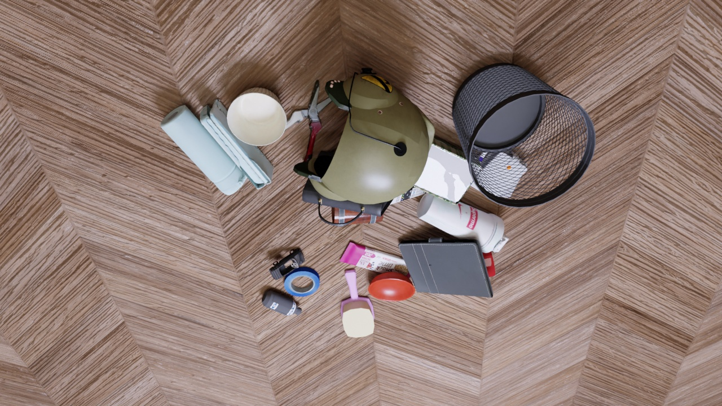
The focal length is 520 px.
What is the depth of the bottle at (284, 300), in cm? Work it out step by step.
Edges: (262, 296), (301, 311)
Actual size parallel to the image plane ≈ 11.1 cm
Size in the image = √((301 − 262)² + (311 − 296)²) = 42 px
Depth = focal length × actual size / size in the image = 520 × 11.1 / 42 = 137.4 cm
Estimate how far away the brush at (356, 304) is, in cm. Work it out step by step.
Edges: (351, 268), (361, 337)
Actual size parallel to the image plane ≈ 18.7 cm
Size in the image = √((361 − 351)² + (337 − 268)²) = 70 px
Depth = focal length × actual size / size in the image = 520 × 18.7 / 70 = 138.9 cm
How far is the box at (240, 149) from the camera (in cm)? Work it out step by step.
Edges: (206, 106), (269, 183)
Actual size parallel to the image plane ≈ 20.6 cm
Size in the image = √((269 − 206)² + (183 − 106)²) = 99 px
Depth = focal length × actual size / size in the image = 520 × 20.6 / 99 = 108.2 cm
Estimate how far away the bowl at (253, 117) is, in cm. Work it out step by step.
Edges: (226, 117), (286, 117)
Actual size parallel to the image plane ≈ 12.0 cm
Size in the image = 286 − 226 = 60 px
Depth = focal length × actual size / size in the image = 520 × 12.0 / 60 = 104.0 cm
